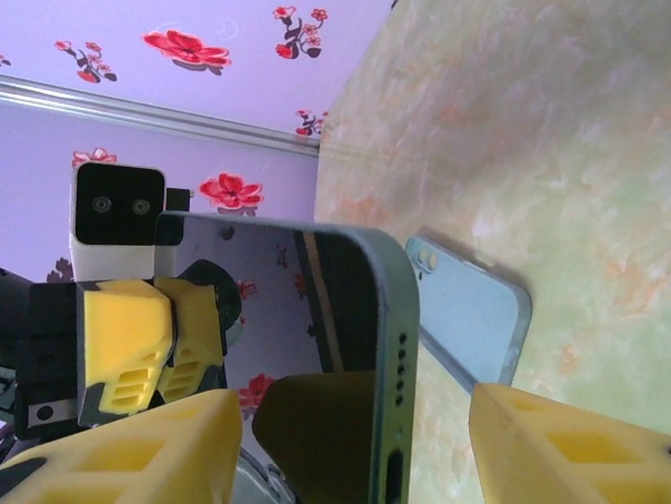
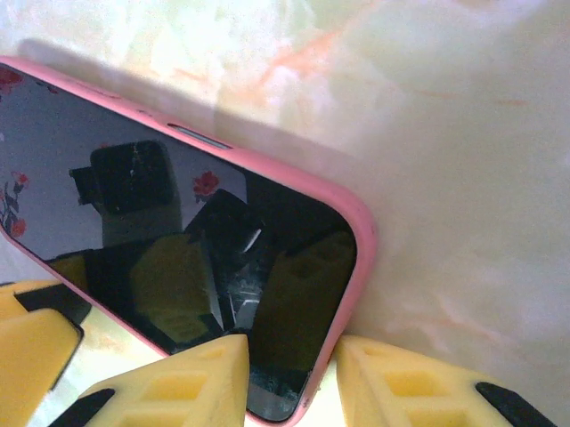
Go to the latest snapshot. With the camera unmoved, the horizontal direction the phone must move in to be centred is right.
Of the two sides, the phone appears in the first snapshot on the right.
